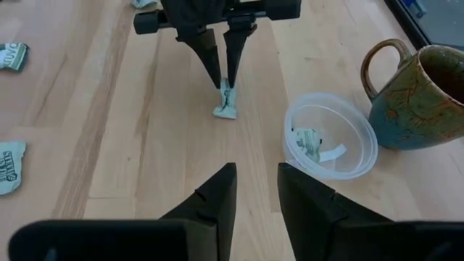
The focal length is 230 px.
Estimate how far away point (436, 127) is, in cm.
24.2
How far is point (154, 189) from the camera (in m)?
0.239
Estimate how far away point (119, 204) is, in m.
0.227
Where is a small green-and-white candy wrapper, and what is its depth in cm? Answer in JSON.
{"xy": [11, 148], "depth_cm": 23.4}
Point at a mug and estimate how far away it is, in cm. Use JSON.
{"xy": [416, 115], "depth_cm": 24.7}
